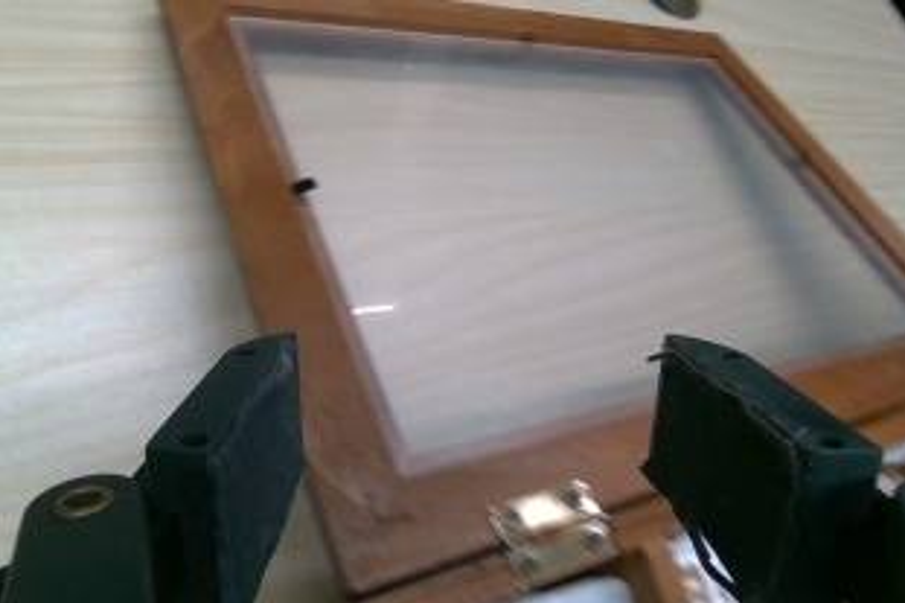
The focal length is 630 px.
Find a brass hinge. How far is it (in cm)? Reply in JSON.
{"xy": [554, 525], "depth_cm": 12.6}
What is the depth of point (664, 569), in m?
0.130
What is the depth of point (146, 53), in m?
0.195
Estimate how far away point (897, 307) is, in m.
0.233
